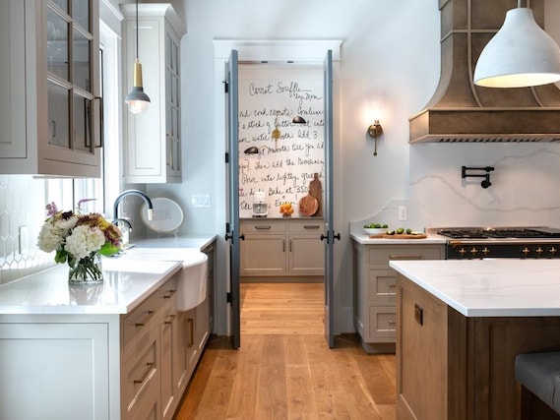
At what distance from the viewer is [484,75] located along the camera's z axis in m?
2.09

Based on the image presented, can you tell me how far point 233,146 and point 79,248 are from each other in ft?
6.83

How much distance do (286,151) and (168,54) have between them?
10.5 feet

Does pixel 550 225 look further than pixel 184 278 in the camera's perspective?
Yes

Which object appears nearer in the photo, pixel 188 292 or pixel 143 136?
pixel 188 292

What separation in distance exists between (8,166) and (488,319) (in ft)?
5.45

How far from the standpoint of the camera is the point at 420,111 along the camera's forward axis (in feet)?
13.5

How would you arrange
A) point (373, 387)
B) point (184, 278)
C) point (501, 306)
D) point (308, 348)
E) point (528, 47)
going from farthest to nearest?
point (308, 348)
point (373, 387)
point (184, 278)
point (528, 47)
point (501, 306)

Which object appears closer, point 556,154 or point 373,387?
point 373,387

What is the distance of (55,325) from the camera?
168 cm

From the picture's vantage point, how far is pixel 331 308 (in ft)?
12.9

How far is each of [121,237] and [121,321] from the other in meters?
0.53

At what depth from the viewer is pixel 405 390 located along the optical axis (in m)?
2.42

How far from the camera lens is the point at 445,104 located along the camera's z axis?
12.7ft

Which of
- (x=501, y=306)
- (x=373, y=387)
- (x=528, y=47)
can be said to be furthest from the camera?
(x=373, y=387)

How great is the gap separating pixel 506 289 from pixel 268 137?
17.0 ft

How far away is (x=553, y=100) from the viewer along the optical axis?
154 inches

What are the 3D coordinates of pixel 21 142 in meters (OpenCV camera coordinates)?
(-0.82, -0.22, 1.66)

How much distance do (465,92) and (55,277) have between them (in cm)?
311

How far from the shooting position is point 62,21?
1.87 meters

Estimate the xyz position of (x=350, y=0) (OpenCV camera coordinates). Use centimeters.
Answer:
(57, -170, 427)

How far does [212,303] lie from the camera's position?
13.5ft

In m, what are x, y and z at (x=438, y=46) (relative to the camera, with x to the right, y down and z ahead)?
(1.28, -1.32, 4.24)
